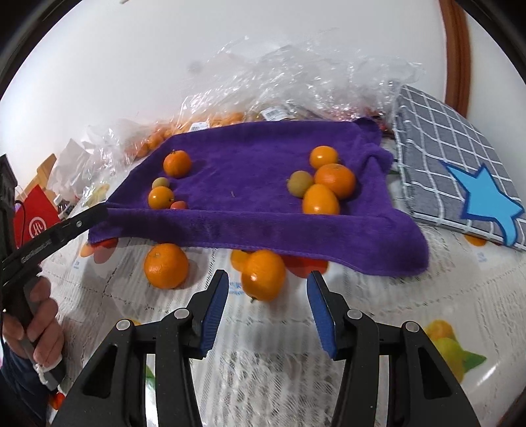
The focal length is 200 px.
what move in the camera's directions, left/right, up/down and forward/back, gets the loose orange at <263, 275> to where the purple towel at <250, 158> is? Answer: 0.8 inches to the left; 5.0 inches up; 5.9 inches forward.
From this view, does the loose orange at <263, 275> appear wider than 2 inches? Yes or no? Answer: No.
